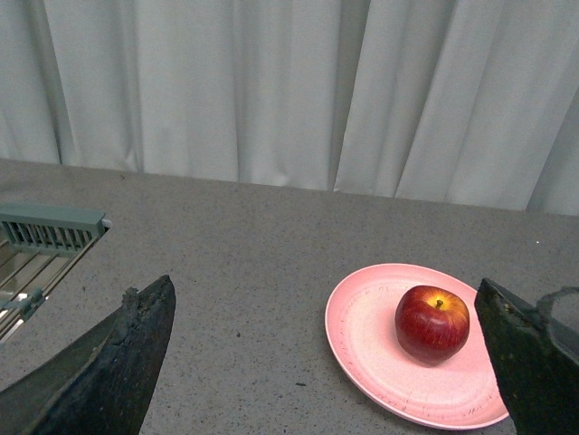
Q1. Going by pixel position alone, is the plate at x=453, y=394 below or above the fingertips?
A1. Below.

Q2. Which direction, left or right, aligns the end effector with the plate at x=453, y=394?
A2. Right.

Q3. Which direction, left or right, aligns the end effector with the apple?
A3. Right.

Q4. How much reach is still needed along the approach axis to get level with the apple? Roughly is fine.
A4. Approx. 20 centimetres.

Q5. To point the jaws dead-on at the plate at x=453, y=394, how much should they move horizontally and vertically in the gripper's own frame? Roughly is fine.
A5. Right by 16 centimetres and down by 28 centimetres.

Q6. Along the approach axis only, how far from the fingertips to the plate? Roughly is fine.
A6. Approx. 16 centimetres.

